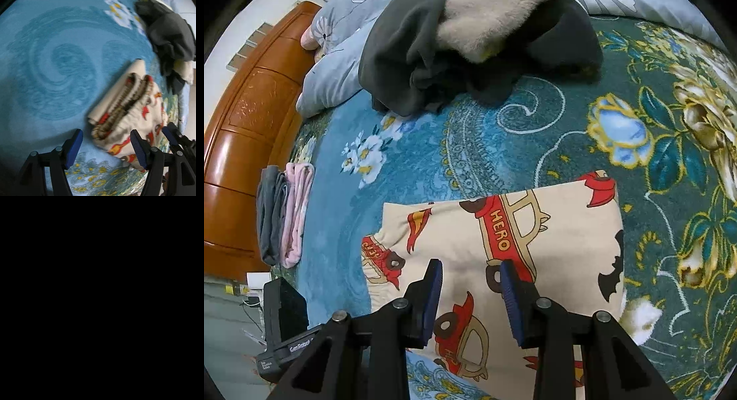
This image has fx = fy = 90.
Input: Need the farther of the spot at 108,157 and the spot at 107,109 from the camera.
Output: spot at 108,157
Input: Measure the straight-line distance from the spot at 151,36 to the spot at 124,107. Use mm. Number only.
Output: 240
Input: Which is closest to the camera between the spot at 147,52 and the spot at 63,113?
Output: spot at 63,113
